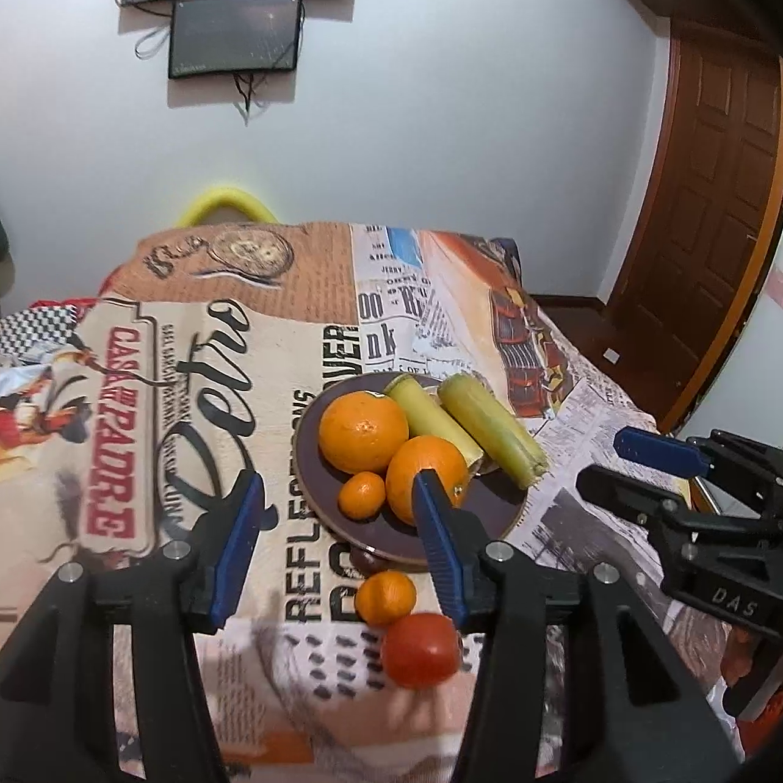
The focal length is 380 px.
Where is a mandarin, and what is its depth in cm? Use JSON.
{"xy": [361, 495], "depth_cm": 23.8}
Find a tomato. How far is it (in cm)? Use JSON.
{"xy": [420, 649], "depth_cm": 15.8}
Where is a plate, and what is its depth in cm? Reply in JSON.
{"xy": [508, 518], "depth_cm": 25.1}
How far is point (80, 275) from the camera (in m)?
1.130
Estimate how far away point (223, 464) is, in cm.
27.7
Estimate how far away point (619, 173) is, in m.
1.360
